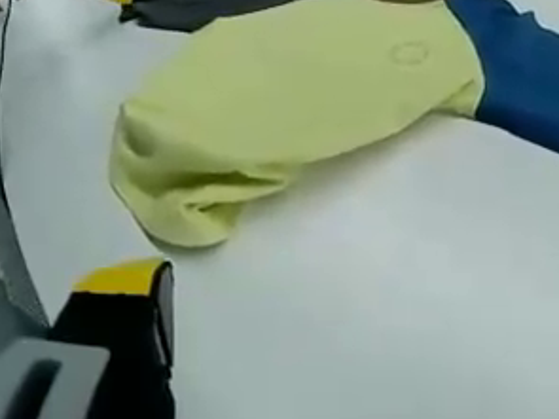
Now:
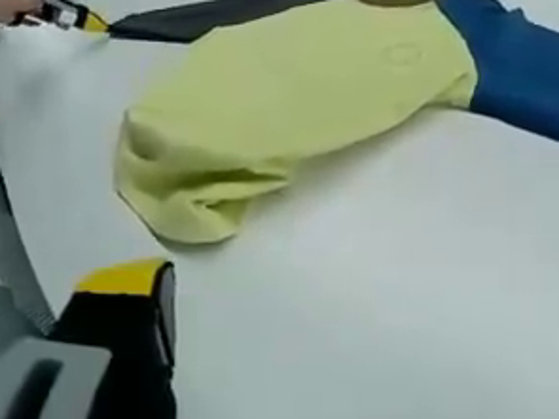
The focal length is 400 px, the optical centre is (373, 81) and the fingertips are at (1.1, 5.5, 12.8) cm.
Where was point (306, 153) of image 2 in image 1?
[305, 157]
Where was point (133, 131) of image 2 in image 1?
[128, 126]
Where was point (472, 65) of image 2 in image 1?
[480, 70]
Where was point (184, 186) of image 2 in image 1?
[179, 186]
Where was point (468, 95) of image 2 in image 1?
[474, 103]
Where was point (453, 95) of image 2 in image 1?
[459, 103]
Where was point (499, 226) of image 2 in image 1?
[500, 243]
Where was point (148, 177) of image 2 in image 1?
[142, 175]
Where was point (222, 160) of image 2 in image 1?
[215, 161]
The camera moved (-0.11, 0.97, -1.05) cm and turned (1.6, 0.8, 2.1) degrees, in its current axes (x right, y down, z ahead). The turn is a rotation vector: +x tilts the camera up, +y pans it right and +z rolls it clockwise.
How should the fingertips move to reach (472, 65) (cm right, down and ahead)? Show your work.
In image 1: (480, 70)
Lens distortion: small
Without the rotation = (480, 70) rotated by (-1.6, -0.8, -2.1) degrees = (474, 77)
Shift in y = 77 - 65 = 12 px
Pixels from centre = 77 - 81 = -4 px
Depth = (focal length · move down - pixels from centre · move ahead) / shift = (400 · 0.97 - (-4) · (-1.05)) / 12 = (388 - 4.2) / 12 = 383.8 / 12 = 32.0 cm
Right of the camera ≈ 8.2 cm
Down from the camera ≈ -1.3 cm
From the fingertips = (right, down, depth) - fingertips = (8.2, -1.3, 32.0) - (1.1, 5.5, 12.8) = (7.1, -6.8, 19.2) cm
Would the fingertips close on that exact spot? no
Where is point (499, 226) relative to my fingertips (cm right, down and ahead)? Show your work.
In image 1: (500, 243)
Lens distortion: too large to triangulate
Estimated depth ≈ 20.7 cm
Right of the camera ≈ 7.1 cm
Down from the camera ≈ 8.2 cm
From the fingertips = (right, down, depth) - fingertips = (7.1, 8.2, 20.7) - (1.1, 5.5, 12.8) = (6.0, 2.7, 7.9) cm
Would the fingertips close on that exact spot? no
